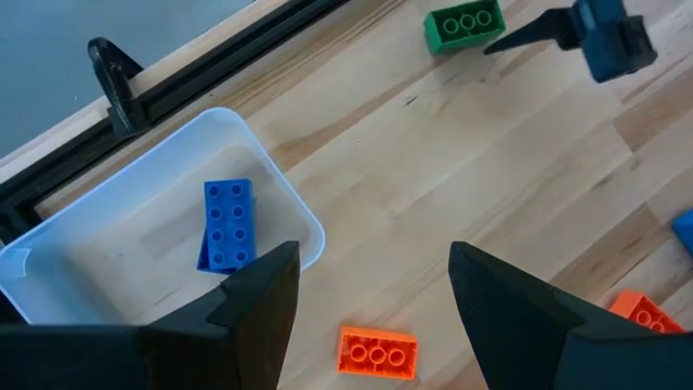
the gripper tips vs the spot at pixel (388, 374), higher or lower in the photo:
Higher.
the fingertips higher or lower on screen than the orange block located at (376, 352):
Higher.
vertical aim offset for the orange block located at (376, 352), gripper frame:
Down: 166 mm.
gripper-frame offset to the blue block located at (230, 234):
Left: 96 mm, down: 56 mm and forward: 132 mm.
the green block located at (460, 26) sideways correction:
Right: 86 mm.
